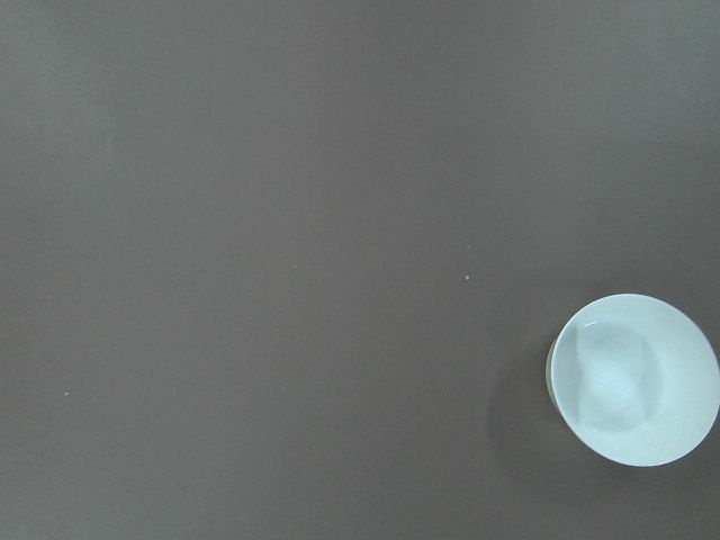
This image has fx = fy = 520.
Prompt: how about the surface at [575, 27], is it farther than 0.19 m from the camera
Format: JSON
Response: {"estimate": true}

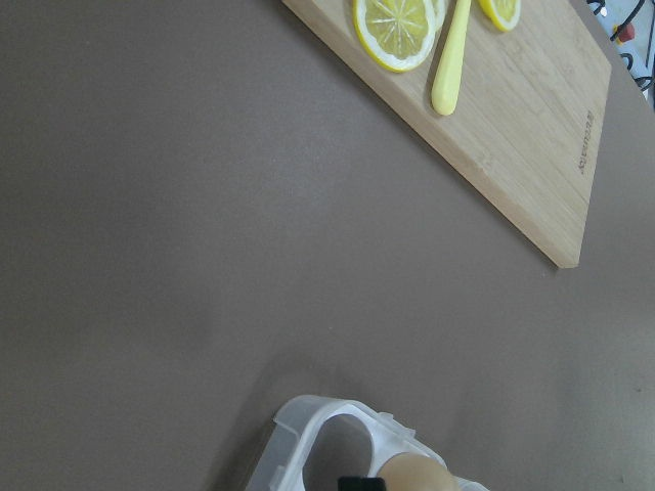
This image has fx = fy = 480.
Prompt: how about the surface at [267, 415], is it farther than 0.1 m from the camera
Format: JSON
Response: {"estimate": true}

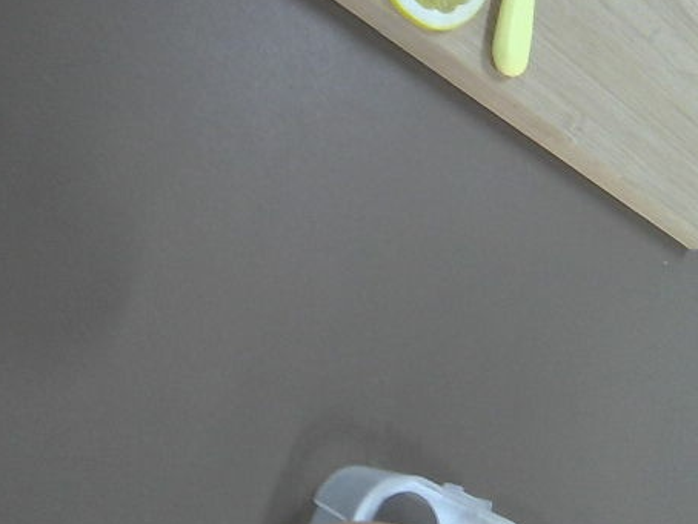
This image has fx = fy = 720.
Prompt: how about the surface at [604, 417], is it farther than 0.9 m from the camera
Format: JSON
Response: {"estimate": false}

